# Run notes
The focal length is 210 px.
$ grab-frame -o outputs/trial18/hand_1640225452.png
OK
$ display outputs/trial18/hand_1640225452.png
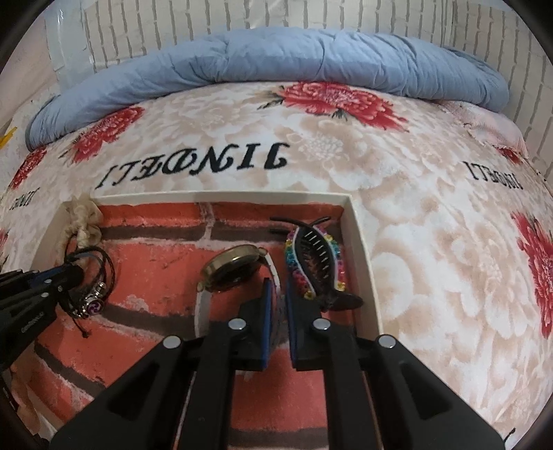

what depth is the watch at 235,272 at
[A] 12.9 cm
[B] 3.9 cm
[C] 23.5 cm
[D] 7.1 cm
A
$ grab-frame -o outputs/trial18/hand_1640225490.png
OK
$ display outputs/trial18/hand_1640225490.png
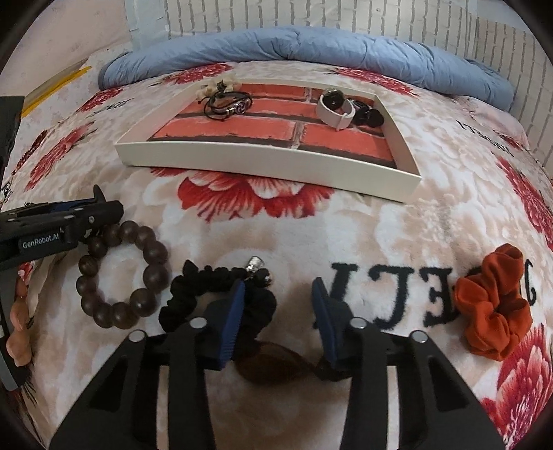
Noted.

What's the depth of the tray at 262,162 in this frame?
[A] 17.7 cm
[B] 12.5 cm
A
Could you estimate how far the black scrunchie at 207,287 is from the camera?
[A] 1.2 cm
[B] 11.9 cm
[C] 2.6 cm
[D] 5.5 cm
B
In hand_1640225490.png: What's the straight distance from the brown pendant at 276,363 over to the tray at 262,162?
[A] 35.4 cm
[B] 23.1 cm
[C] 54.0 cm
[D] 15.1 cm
D
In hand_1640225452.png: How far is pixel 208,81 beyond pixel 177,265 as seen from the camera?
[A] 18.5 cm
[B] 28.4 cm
B
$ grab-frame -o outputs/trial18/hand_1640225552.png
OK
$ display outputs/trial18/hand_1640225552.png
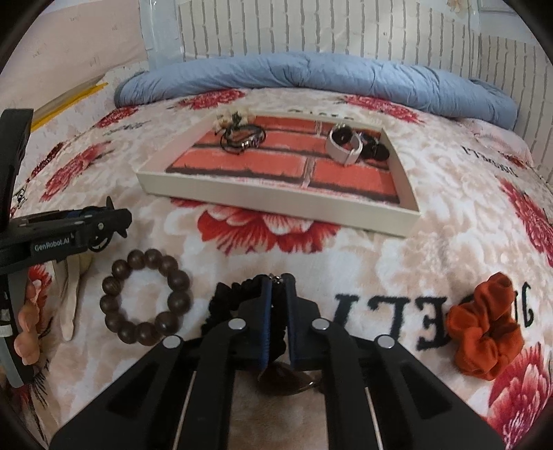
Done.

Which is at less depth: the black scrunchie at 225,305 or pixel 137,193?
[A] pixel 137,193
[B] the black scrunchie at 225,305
B
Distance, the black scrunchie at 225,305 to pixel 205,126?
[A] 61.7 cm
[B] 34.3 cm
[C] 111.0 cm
B
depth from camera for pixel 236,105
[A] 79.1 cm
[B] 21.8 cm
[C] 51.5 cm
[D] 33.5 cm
C
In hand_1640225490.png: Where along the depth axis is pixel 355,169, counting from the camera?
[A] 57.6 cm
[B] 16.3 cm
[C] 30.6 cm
B
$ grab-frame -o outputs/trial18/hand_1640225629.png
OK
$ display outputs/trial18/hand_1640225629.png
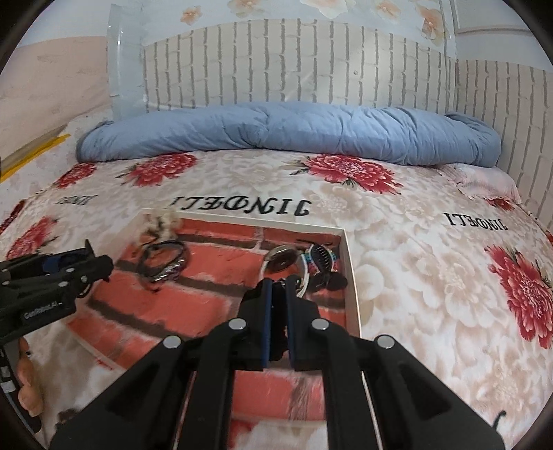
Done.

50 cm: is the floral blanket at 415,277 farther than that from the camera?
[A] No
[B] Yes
A
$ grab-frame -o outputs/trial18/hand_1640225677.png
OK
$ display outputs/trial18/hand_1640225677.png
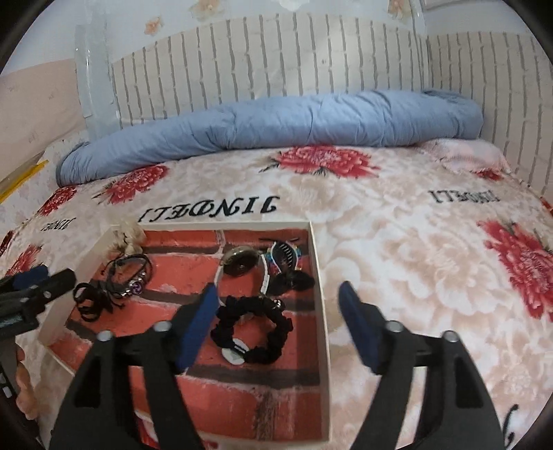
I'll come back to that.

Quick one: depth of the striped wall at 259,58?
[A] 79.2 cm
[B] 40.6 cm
A
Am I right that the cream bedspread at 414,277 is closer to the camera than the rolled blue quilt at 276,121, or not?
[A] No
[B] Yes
B
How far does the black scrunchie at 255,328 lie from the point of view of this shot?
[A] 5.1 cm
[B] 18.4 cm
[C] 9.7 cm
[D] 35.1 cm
B
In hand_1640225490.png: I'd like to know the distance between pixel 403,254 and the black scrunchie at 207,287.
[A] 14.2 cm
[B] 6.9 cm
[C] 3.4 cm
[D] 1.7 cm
A
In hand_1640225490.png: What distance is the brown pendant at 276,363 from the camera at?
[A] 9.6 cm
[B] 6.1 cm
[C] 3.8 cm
A
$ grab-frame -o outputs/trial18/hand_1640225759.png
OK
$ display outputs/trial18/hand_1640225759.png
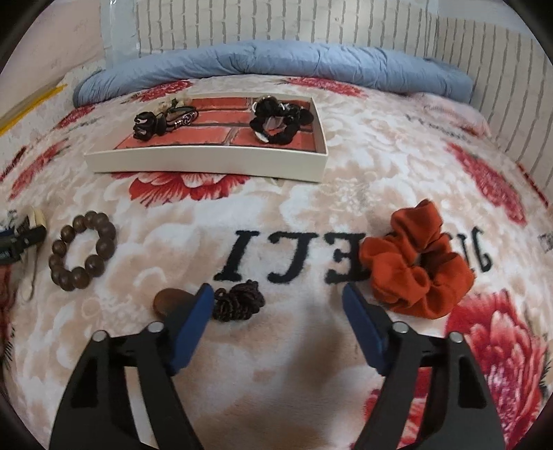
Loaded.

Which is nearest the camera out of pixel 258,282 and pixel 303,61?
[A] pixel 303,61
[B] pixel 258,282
B
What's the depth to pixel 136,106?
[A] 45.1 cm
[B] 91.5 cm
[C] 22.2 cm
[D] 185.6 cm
A
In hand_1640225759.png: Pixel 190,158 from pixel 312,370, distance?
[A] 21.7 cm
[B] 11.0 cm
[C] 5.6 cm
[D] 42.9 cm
A
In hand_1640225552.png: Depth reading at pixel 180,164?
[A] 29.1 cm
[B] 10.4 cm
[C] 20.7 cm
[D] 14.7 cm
A
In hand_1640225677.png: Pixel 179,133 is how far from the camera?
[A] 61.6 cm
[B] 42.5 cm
A
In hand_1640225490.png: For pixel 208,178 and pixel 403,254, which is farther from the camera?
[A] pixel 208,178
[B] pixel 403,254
A
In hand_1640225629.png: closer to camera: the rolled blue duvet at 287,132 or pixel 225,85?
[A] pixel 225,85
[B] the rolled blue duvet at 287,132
B
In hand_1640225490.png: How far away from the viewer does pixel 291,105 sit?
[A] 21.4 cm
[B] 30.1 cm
B
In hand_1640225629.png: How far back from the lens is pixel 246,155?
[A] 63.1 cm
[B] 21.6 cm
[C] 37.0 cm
A
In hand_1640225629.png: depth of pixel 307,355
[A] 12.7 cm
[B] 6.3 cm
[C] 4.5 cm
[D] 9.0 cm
B
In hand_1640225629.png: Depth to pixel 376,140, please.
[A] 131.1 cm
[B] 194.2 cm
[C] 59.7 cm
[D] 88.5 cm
C
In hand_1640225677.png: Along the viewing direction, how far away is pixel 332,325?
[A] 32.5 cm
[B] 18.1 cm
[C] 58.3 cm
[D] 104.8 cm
B
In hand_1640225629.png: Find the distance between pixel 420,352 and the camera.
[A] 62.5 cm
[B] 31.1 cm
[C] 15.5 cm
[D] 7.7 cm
C
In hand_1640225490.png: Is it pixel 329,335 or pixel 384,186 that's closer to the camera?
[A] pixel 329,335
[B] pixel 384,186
A
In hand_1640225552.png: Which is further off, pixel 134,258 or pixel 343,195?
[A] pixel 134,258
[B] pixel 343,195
B
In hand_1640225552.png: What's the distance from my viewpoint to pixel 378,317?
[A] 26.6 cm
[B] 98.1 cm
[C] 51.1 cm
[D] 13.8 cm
D
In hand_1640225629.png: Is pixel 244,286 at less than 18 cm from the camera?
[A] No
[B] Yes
A
